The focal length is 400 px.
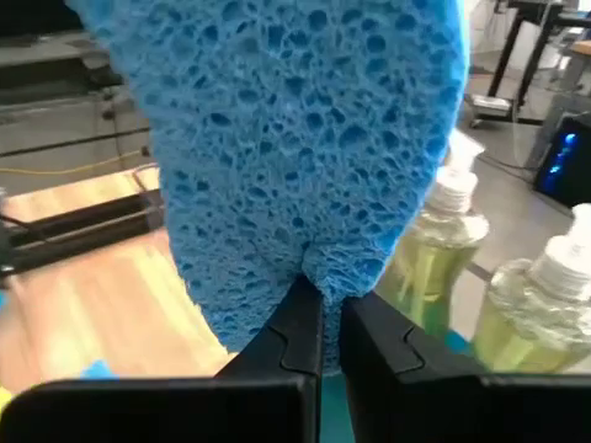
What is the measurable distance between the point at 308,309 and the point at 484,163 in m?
3.125

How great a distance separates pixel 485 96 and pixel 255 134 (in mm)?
3938

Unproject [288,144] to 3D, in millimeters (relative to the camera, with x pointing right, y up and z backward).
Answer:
(-1, 16, -83)

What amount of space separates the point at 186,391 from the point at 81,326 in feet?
1.456

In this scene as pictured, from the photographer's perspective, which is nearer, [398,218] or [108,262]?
[398,218]

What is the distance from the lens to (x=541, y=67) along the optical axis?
3341mm

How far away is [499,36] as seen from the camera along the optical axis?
383.3cm

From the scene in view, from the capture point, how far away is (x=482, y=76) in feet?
13.004

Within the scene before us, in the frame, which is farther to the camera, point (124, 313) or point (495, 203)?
point (495, 203)

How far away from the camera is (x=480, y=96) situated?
136.98 inches

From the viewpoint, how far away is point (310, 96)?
0.078 m

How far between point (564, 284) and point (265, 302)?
17.0 cm

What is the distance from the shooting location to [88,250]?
50.6 cm

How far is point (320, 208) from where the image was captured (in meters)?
0.087

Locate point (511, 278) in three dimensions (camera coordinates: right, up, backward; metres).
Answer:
(0.120, -0.032, -0.222)

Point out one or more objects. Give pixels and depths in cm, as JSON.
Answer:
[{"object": "blue sponge", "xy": [299, 160], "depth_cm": 8.4}]

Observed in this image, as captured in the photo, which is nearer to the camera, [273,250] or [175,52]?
[175,52]

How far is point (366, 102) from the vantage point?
0.247 ft
